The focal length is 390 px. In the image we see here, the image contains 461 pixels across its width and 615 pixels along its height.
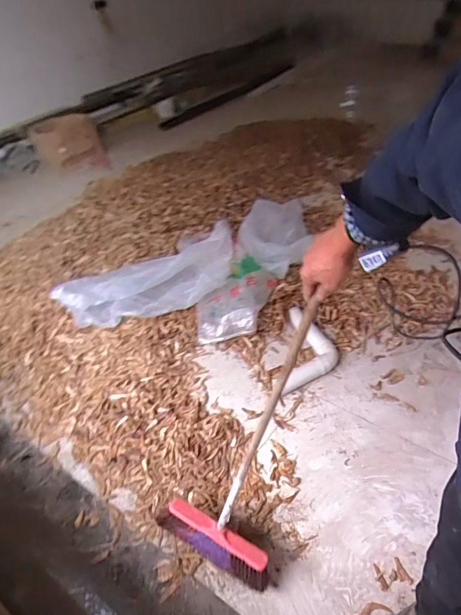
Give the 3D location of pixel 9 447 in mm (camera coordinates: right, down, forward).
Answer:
(-849, 560, 1584)

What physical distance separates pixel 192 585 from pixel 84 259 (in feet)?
5.946

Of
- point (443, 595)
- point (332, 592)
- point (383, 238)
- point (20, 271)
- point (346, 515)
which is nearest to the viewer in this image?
point (383, 238)

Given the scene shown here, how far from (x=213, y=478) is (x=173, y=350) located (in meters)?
0.666

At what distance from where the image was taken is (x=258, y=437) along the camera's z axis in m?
0.891

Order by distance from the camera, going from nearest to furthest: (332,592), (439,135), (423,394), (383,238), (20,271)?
(439,135) < (383,238) < (332,592) < (423,394) < (20,271)

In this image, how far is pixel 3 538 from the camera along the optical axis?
1316 millimetres

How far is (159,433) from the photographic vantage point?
1.485m

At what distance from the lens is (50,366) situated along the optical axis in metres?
1.830

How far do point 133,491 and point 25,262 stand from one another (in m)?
1.614

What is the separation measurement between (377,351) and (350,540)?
0.799 metres

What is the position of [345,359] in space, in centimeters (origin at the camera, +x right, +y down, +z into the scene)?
(49.5, 22.8, 162.8)

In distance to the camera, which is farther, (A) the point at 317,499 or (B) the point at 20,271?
(B) the point at 20,271

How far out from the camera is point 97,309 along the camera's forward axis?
1911 mm

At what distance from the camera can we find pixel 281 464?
1.331m

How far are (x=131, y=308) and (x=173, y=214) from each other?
2.976 ft

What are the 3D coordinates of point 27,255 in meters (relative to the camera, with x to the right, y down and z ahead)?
(-1.125, -0.259, 2.501)

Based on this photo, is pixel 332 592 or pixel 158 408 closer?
pixel 332 592

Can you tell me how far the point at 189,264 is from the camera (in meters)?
2.012

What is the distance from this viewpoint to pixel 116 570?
1170 mm

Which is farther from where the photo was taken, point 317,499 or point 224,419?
point 224,419

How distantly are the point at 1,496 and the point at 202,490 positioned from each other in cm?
73.8

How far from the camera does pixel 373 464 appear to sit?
1.264 meters
